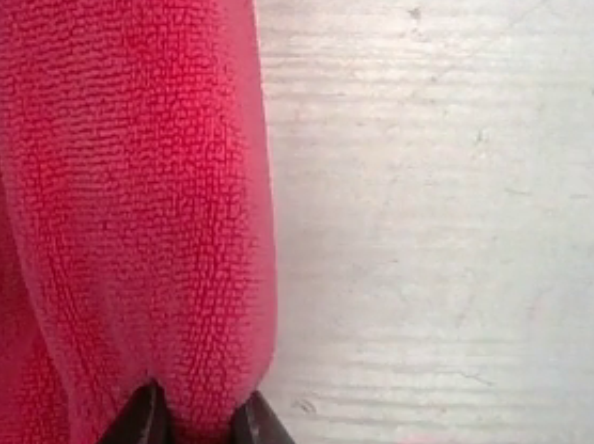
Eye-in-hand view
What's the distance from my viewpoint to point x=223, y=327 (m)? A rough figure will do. Approximately 0.13 m.
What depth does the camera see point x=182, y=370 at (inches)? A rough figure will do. 5 in.
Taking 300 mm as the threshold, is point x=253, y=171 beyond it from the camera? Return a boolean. False
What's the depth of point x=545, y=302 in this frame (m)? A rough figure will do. I'd estimate 0.18 m.
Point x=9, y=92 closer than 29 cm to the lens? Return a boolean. True
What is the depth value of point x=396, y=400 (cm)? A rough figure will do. Approximately 18 cm.
